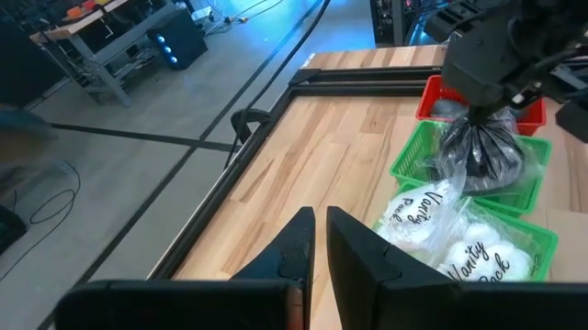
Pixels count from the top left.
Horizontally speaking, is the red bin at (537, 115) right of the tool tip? yes
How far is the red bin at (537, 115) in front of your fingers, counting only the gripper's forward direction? About 280 mm.
